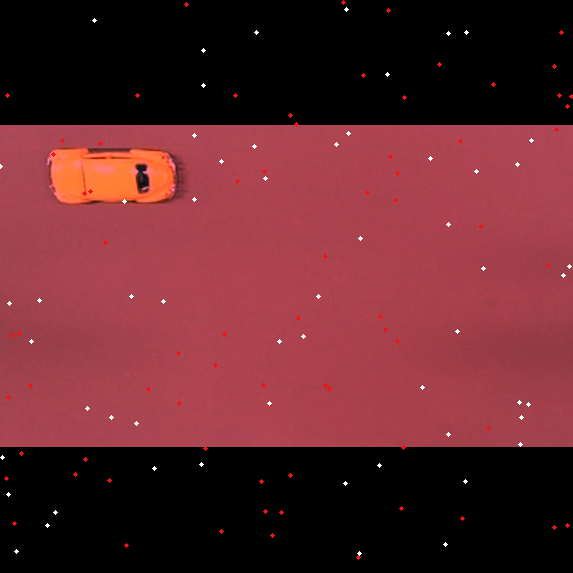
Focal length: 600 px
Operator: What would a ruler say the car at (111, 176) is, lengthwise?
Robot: Taking its longest dimension, the car at (111, 176) measures about 11 cm.
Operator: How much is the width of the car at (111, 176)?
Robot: Measured across, the car at (111, 176) comes to 4 cm.
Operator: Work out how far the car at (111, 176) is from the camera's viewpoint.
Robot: The distance between the lens and the car at (111, 176) is 50 cm.
